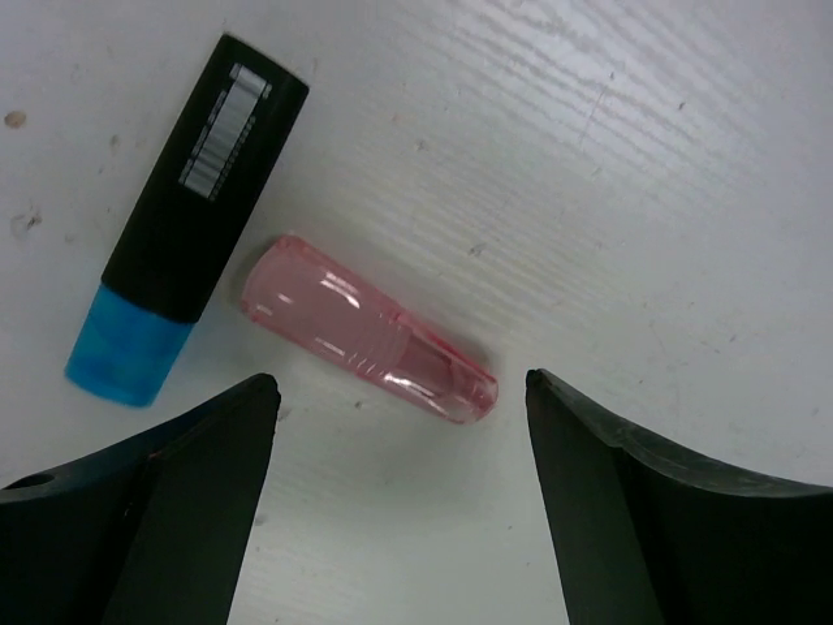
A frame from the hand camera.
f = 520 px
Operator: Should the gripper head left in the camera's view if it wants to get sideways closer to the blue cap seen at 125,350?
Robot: Yes.
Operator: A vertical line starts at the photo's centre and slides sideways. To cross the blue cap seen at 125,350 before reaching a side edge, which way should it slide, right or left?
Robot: Left.
